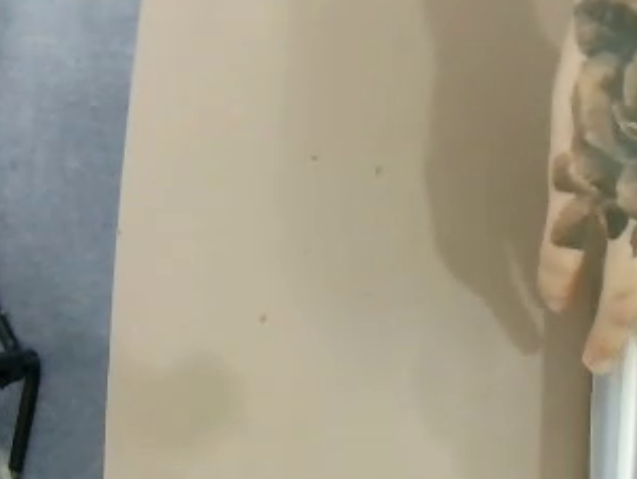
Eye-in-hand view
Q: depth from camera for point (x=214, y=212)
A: 39 centimetres
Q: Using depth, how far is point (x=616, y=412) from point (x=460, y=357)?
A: 9 centimetres
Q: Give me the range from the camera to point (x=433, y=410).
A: 39 centimetres
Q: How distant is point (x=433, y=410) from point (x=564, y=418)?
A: 8 centimetres
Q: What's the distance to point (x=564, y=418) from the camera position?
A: 40 centimetres
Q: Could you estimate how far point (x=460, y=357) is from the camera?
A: 39 centimetres
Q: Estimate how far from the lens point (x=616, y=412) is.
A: 38 centimetres
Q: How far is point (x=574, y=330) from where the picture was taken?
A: 40 centimetres
